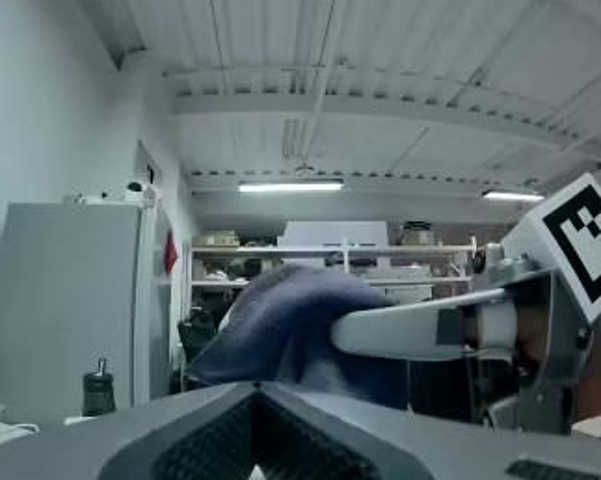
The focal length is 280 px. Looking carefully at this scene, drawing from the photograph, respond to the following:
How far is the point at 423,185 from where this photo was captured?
4.01 meters

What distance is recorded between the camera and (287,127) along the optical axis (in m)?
2.78

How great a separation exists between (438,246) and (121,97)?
3.88 m

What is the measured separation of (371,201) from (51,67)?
12.964ft

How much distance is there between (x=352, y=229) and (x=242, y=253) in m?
1.66

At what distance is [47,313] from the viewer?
0.63 m

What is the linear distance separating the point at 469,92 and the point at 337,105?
1.23 meters

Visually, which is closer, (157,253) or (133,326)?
(133,326)

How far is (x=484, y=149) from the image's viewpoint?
10.477 ft

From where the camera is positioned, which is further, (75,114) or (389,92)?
(389,92)

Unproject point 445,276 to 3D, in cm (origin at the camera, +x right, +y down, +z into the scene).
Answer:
(229.0, 55.4, 426.8)

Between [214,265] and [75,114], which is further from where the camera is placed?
[214,265]

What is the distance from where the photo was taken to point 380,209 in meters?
4.16

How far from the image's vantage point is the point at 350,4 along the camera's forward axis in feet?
4.91

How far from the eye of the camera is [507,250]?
180 millimetres

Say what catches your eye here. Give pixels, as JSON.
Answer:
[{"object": "cloth", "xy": [274, 324]}]

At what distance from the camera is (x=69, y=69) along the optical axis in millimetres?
1008

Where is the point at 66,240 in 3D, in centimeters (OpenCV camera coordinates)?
(-72.3, -0.1, 69.0)
